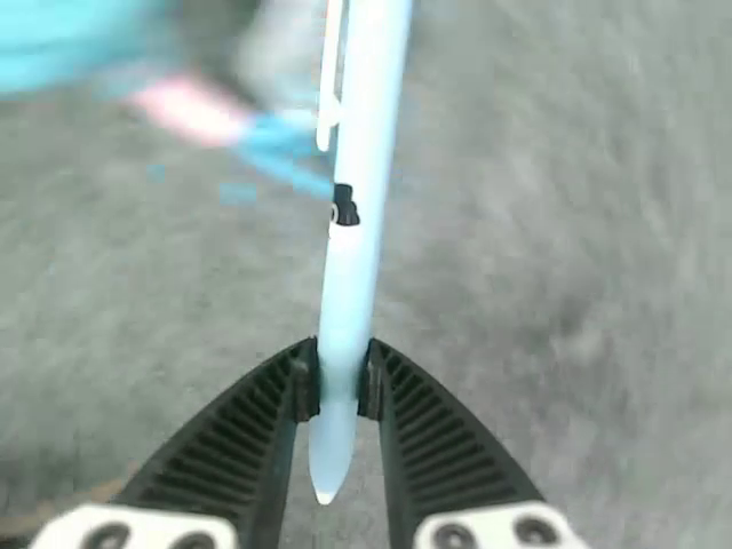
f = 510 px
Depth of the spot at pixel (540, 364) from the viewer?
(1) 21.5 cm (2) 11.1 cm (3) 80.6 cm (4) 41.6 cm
1
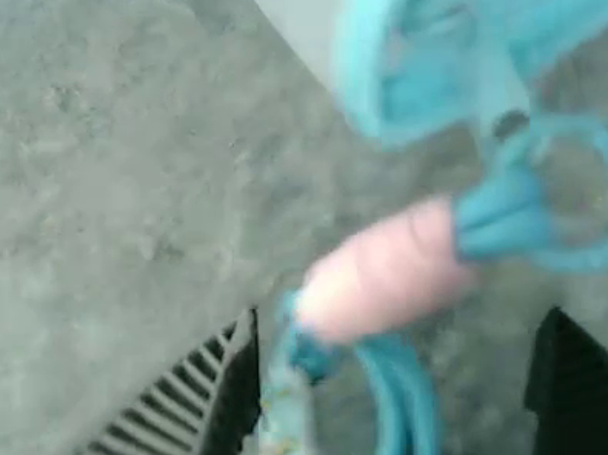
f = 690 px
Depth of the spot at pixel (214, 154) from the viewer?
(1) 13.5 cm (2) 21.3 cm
2
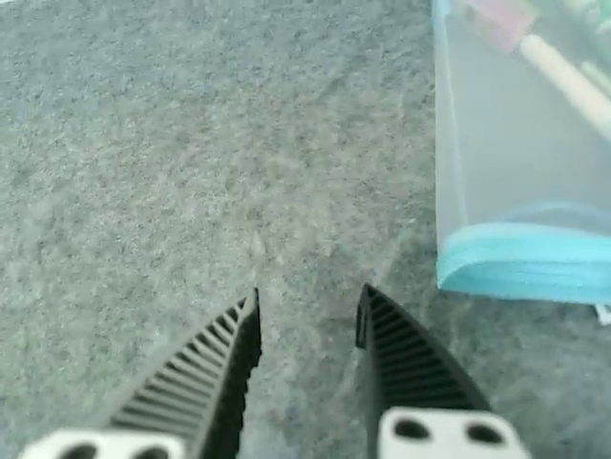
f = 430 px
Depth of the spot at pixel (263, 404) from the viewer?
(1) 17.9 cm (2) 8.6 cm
1
